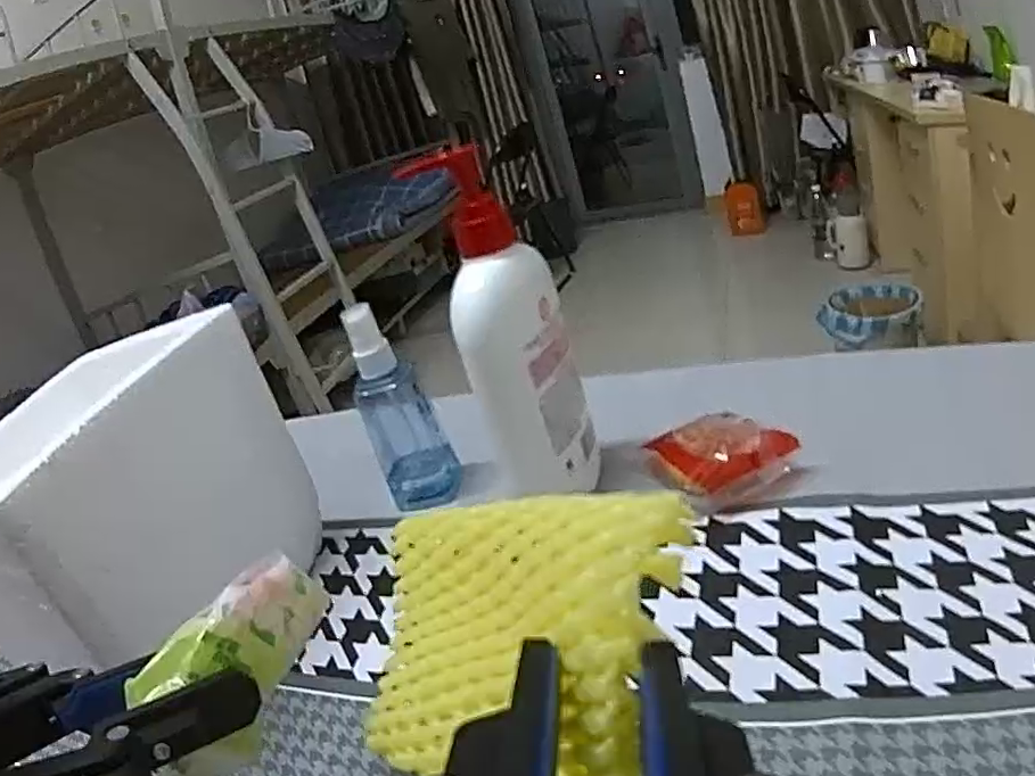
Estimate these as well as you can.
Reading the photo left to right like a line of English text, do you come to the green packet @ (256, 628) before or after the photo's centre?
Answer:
before
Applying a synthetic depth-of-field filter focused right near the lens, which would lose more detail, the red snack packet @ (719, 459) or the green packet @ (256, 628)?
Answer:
the red snack packet
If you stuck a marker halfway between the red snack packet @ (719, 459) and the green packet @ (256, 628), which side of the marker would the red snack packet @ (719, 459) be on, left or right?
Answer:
right
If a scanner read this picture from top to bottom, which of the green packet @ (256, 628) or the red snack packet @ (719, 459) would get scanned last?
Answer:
the green packet
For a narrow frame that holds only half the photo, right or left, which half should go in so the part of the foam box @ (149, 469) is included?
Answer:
left
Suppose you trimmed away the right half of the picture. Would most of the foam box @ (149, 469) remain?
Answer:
yes
